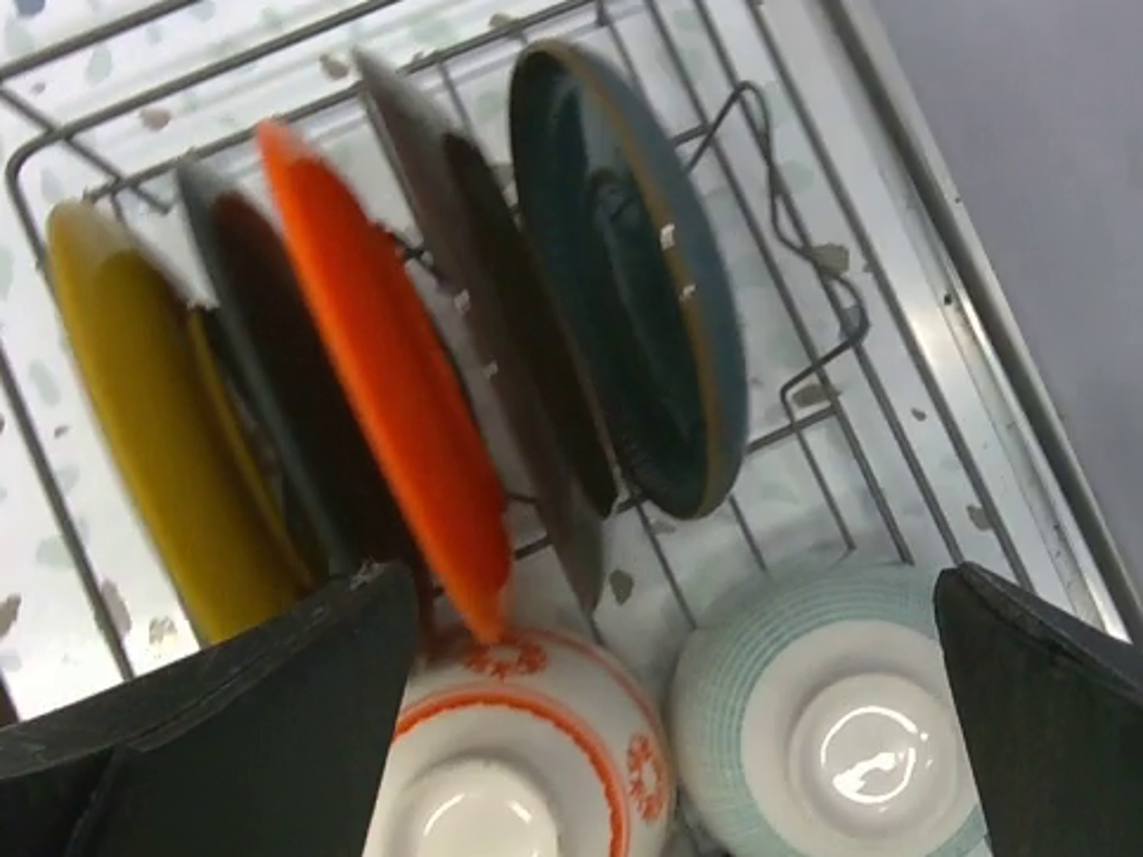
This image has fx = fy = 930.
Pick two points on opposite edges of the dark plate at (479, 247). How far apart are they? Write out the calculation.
True span ≈ 11.2 cm
Edge pixels: (408, 83), (602, 538)
Span in pixels = √((602 - 408)² + (538 - 83)²) = 495 px
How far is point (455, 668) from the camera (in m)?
0.27
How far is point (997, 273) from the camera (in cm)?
37.5
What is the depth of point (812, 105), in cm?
34.9
